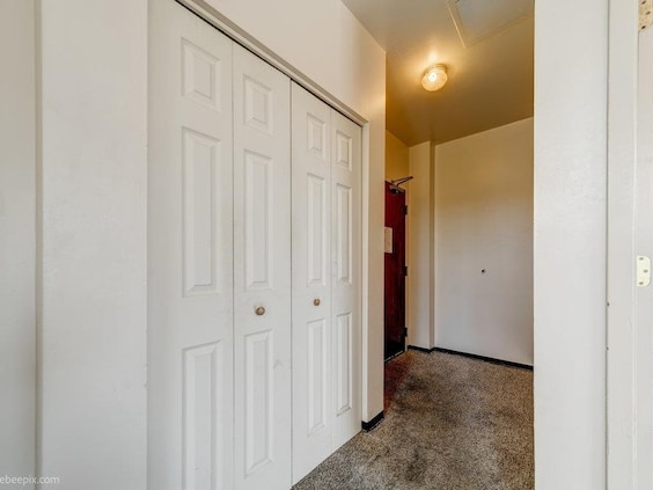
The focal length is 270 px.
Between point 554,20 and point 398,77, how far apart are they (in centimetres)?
185

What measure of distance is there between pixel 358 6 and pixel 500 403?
3034mm

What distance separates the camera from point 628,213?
1.88ft

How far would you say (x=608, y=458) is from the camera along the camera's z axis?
1.94ft

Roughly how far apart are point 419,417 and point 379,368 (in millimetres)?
476

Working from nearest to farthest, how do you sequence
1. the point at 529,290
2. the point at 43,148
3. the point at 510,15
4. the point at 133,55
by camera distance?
1. the point at 43,148
2. the point at 133,55
3. the point at 510,15
4. the point at 529,290

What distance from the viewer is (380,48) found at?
1.95m

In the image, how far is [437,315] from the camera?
11.4ft

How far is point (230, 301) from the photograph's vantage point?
1.11m

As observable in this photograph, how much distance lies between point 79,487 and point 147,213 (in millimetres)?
754

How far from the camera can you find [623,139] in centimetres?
58

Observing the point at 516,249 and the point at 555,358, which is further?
the point at 516,249

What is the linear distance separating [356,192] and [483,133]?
7.91 feet

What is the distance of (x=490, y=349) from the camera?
10.1ft

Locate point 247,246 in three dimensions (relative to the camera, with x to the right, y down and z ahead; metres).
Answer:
(-0.35, 0.01, 1.19)

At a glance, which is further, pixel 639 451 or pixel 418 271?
pixel 418 271

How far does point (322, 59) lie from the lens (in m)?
1.49

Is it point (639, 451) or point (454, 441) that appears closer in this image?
point (639, 451)

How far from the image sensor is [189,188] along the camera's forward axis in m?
1.00

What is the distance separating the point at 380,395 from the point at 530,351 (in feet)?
6.52

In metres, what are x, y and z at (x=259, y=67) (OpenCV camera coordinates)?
(-0.30, -0.80, 1.23)

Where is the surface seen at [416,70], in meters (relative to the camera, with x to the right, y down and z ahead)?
(0.74, -1.44, 2.20)

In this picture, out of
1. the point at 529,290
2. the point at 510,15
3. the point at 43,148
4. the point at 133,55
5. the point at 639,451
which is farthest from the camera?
the point at 529,290
